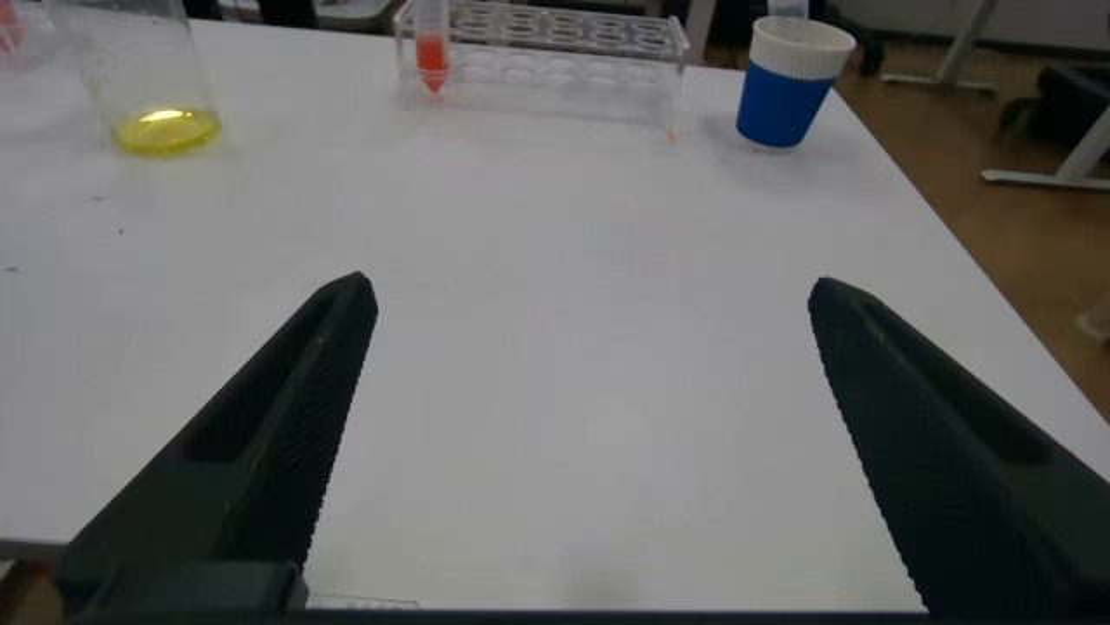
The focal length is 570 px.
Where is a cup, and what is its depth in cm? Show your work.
Location: (803, 49)
Opposite edges: (747, 75), (829, 91)
Size in the image = sqrt((829 - 747)**2 + (91 - 75)**2) = 84 px
Real size ~ 6.5 cm
Distance = focal length * real size / size in the image = 570 * 6.5 / 84 = 44.1 cm
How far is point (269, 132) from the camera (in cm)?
44.5
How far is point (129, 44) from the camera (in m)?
0.355
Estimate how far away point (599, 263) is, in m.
0.359
